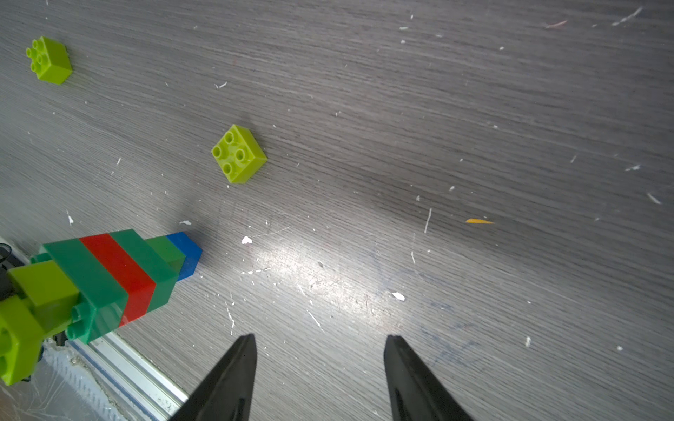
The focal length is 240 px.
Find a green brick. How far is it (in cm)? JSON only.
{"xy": [104, 297], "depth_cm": 15.7}
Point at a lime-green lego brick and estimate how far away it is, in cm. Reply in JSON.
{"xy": [237, 152], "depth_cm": 19.1}
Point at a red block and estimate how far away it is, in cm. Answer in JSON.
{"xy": [101, 244], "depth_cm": 18.2}
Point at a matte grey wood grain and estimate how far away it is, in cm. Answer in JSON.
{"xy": [499, 117], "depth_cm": 14.4}
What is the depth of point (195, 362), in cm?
26.5
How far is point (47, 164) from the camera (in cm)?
33.3
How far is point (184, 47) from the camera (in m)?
0.225
